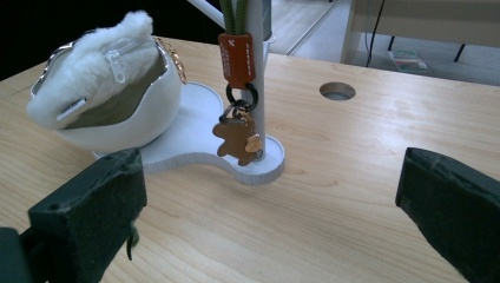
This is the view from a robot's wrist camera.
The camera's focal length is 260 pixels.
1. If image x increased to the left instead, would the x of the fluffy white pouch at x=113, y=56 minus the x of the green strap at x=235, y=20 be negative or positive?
positive
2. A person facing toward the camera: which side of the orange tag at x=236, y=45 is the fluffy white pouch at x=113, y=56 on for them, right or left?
right
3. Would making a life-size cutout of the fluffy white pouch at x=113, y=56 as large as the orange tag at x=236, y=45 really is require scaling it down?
yes
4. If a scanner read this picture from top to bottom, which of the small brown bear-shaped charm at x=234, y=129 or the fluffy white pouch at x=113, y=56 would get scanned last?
the small brown bear-shaped charm
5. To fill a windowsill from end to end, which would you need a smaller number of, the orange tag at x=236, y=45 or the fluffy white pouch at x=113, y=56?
the fluffy white pouch
